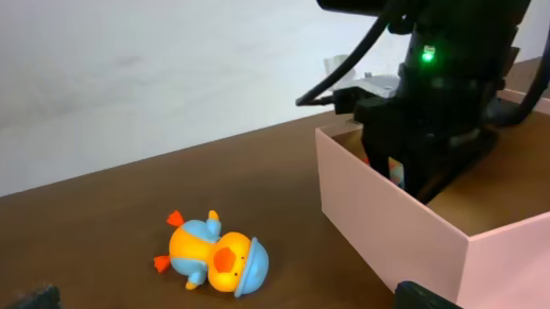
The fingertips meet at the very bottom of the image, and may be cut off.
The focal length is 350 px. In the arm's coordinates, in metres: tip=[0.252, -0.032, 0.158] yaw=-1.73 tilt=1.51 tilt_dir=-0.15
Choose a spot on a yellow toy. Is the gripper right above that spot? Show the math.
Yellow toy: at (226, 258)
Going straight down, the gripper lands: below the picture
Offset right in the picture ≈ -0.028 m
Offset up in the picture ≈ 0.155 m
Picture right, in the arm's axes = (cos(yaw), sin(yaw)) = (cos(-1.73), sin(-1.73)) = (-0.159, -0.987)
Picture up, in the arm's axes = (-sin(yaw), cos(yaw)) = (0.987, -0.159)
Move = offset right × picture right + offset up × picture up = -0.028 × (-0.159, -0.987) + 0.155 × (0.987, -0.159) = (0.157, 0.003) m
New position = tip + move = (0.252, -0.032) + (0.157, 0.003) = (0.409, -0.029) m
Length of the move = √(0.157² + 0.003²) = 0.157 m
Lined up (within 0.02 m)? 0.157 ≥ 0.02, so no
